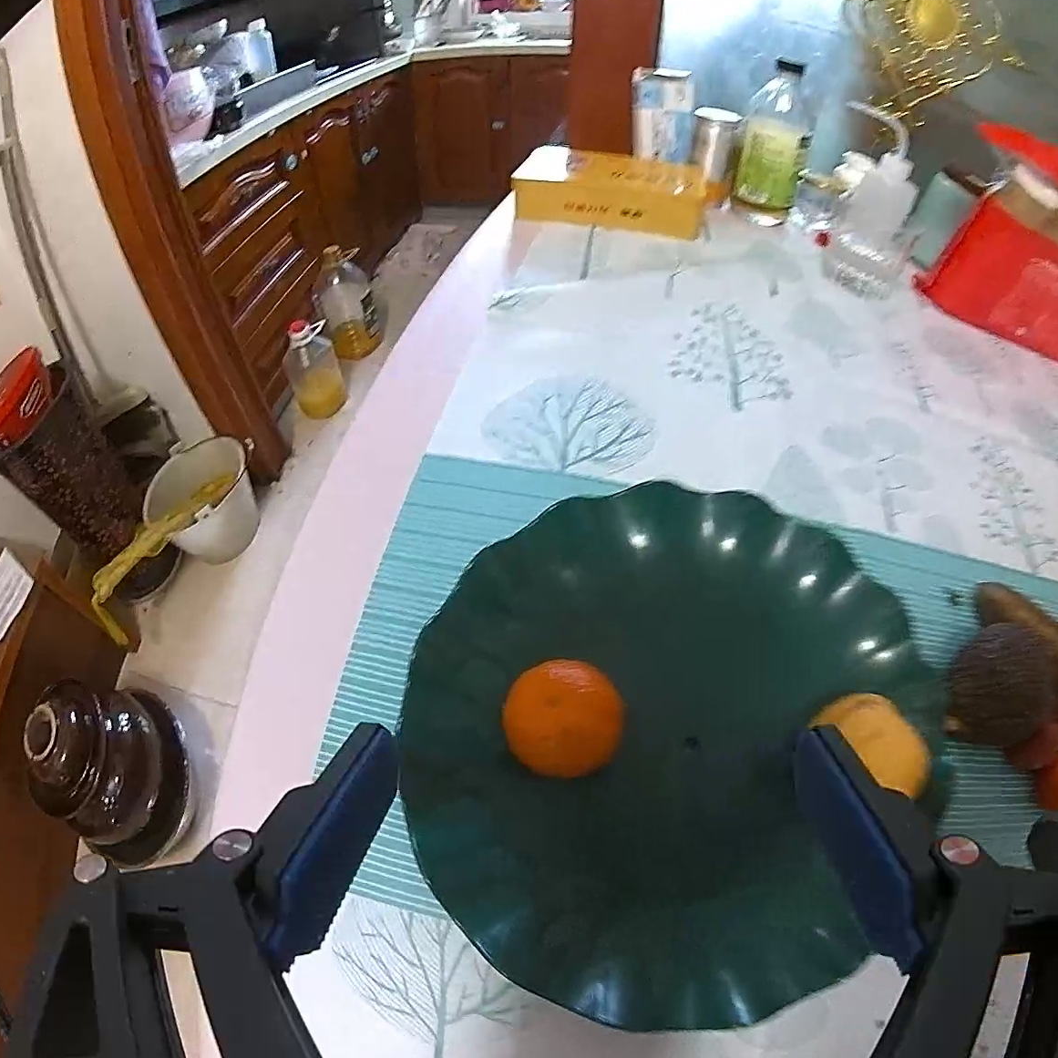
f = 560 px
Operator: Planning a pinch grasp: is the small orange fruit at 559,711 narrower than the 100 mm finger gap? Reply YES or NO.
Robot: YES
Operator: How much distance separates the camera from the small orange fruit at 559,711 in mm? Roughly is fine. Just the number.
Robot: 199
